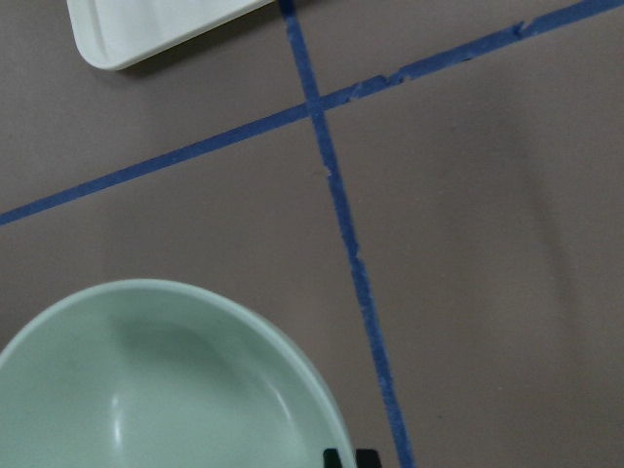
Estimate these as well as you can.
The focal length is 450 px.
Q: Is pixel (13, 97) nearer than 0.26 m to the camera or not?
A: No B: Yes
A: A: No
Q: Which is nearer to the camera, would you say: pixel (510, 168) or pixel (282, 264)?
A: pixel (510, 168) B: pixel (282, 264)
A: A: pixel (510, 168)
Q: Which is closer: pixel (353, 407), pixel (186, 332)?
A: pixel (186, 332) B: pixel (353, 407)
A: A: pixel (186, 332)
Q: please estimate depth for pixel (435, 54)
A: 0.28 m B: 0.19 m
A: A: 0.28 m
Q: What distance separates pixel (282, 264) from pixel (435, 54)?
A: 0.05 m B: 0.09 m C: 0.17 m
A: C: 0.17 m
